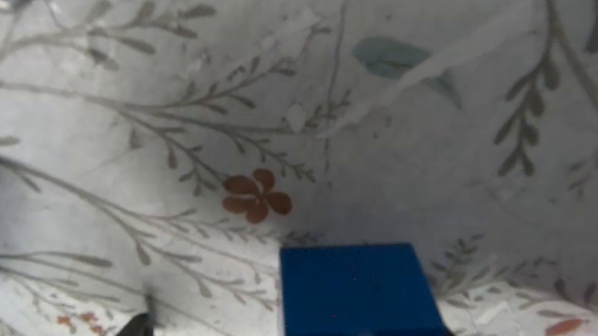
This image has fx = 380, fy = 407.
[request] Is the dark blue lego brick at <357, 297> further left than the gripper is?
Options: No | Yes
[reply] No
